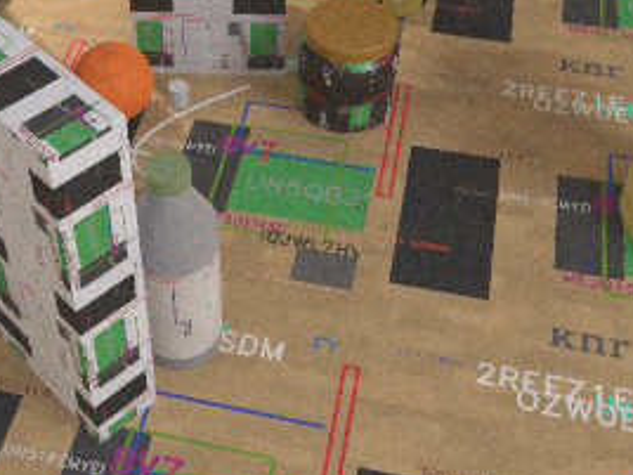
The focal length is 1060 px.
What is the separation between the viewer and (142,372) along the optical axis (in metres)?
0.74

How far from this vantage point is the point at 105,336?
2.221ft

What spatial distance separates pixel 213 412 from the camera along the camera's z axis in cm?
77.7

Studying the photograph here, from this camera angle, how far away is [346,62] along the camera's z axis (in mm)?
908
